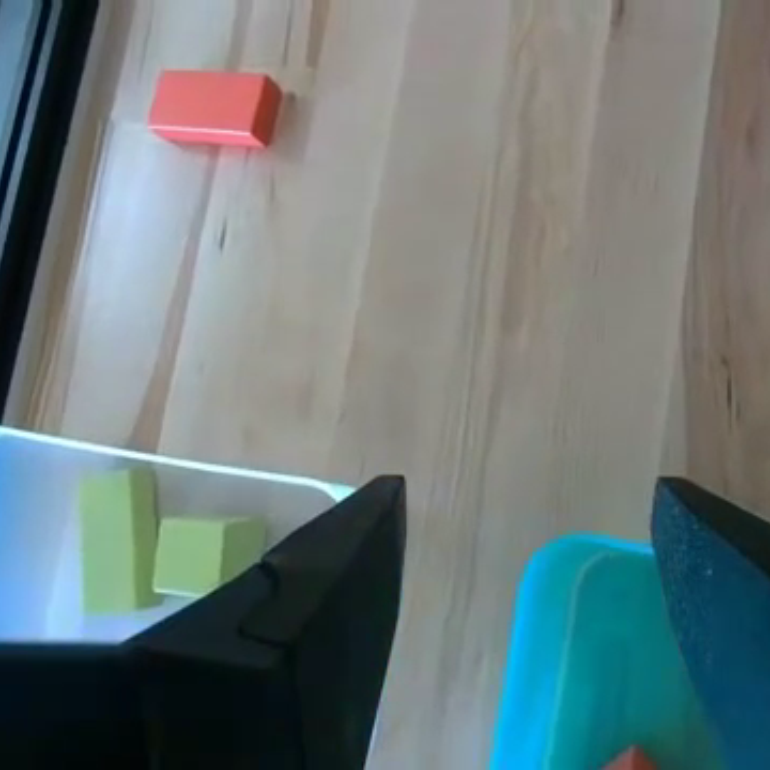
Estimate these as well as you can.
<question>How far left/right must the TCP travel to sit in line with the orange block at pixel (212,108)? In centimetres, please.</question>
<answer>The sideways correction needed to align the end effector with the orange block at pixel (212,108) is 13.5 cm left.</answer>
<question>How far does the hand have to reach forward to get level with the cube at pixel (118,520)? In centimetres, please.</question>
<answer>In the gripper's forward direction, the gap from the tips to the cube at pixel (118,520) measures 16.6 cm.</answer>
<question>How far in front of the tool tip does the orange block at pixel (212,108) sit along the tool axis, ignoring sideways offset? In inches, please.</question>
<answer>Looking down the gripper's axis, the fingertips are behind the orange block at pixel (212,108) by 9.9 in.</answer>
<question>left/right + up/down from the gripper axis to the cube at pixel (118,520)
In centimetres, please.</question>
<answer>The sideways and vertical offset from the gripper's axis to the cube at pixel (118,520) is 16.7 cm left and 10.0 cm down.</answer>
